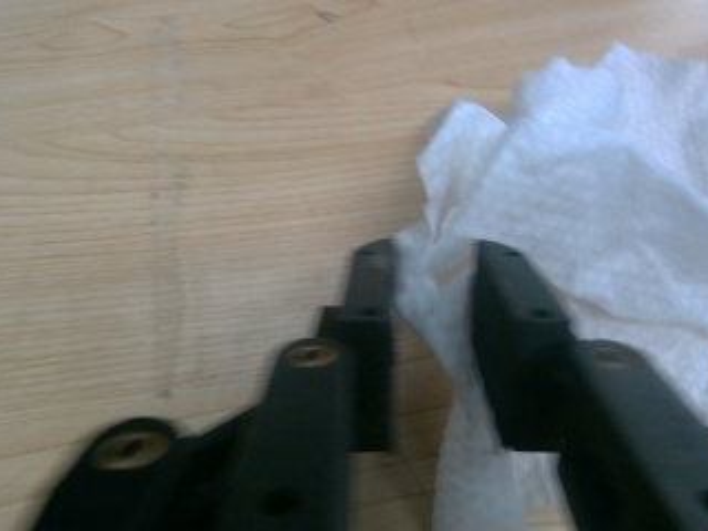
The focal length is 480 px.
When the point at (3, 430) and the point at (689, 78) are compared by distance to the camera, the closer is the point at (3, 430).
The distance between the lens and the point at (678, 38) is 174 millimetres.
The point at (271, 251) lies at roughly 144 millimetres from the camera.
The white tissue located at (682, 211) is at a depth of 128 millimetres.
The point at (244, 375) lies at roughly 127 millimetres from the camera.
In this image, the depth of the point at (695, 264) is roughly 122 millimetres.
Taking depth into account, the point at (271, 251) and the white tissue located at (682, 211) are 118 millimetres apart.
